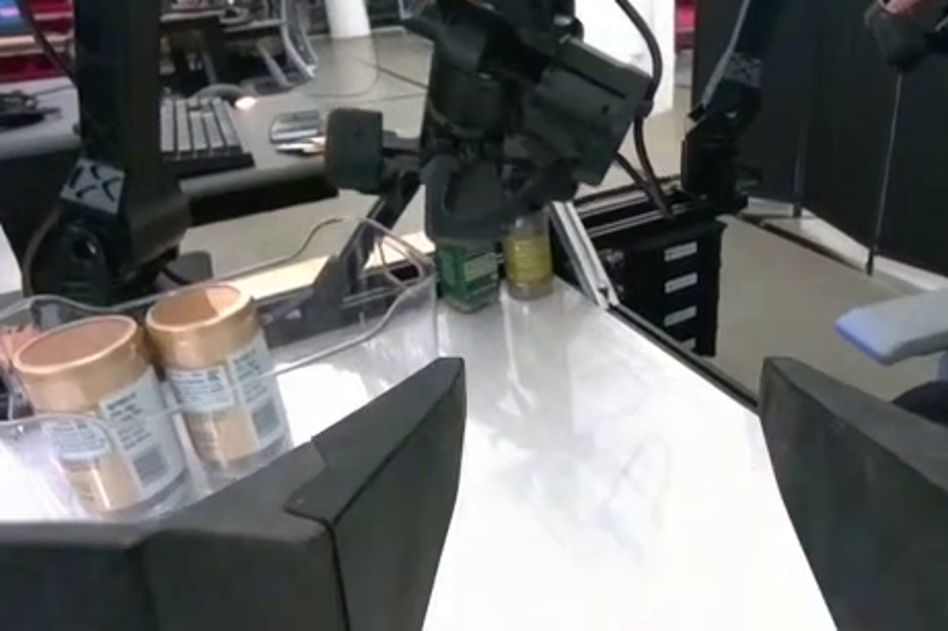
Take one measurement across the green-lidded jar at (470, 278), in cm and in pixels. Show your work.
Physical size ≈ 5.4 cm
Edges: (439, 278), (498, 278)
Size in pixels = 498 - 439 = 59 px
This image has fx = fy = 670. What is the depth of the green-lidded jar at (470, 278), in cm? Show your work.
Distance from the camera = focal length × physical size / size in pixels = 670 × 5.4 / 59 = 61.3 cm
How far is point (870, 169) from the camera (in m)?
2.54
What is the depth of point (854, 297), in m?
2.40
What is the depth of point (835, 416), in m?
0.08
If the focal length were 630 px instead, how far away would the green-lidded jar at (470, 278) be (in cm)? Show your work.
Distance from the camera = focal length × physical size / size in pixels = 630 × 5.4 / 59 = 57.7 cm
